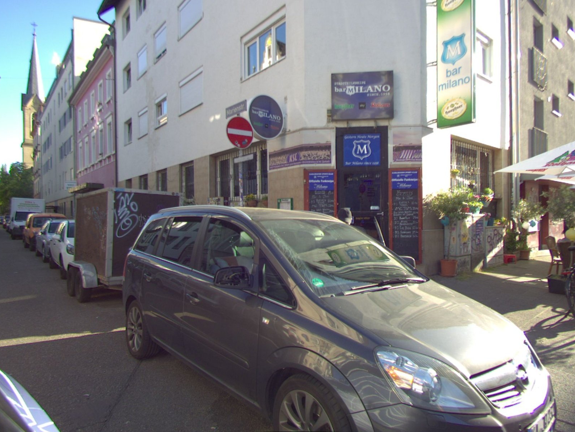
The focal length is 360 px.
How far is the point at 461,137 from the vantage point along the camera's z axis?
365 inches

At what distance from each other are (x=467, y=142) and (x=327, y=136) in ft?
14.8

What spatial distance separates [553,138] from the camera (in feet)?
46.2

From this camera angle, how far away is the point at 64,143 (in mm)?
35645

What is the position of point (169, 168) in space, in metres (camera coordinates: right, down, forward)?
(-4.68, -1.83, 14.46)

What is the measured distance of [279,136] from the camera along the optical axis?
8675 millimetres

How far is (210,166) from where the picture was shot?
38.8 feet

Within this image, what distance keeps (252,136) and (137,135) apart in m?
12.8

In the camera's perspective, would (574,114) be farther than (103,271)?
Yes

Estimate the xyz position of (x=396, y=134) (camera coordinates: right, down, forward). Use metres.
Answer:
(2.41, -1.73, 7.78)

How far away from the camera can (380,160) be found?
791 centimetres

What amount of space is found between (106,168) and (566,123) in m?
24.1

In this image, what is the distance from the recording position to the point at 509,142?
11.0 metres

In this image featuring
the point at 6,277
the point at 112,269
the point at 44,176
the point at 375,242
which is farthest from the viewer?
the point at 44,176

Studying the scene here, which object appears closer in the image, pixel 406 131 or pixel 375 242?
pixel 375 242

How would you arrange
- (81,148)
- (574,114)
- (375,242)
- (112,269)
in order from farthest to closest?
(81,148) > (574,114) > (112,269) > (375,242)

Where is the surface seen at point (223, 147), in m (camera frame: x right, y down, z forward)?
(-1.92, -2.02, 10.91)

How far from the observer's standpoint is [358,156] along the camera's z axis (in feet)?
26.0

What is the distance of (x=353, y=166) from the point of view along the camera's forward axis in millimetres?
7925

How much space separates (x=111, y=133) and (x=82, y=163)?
9488 millimetres

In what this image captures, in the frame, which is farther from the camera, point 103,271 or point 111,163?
point 111,163

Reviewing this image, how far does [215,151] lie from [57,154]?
36.5 metres

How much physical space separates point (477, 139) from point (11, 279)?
13.1 m
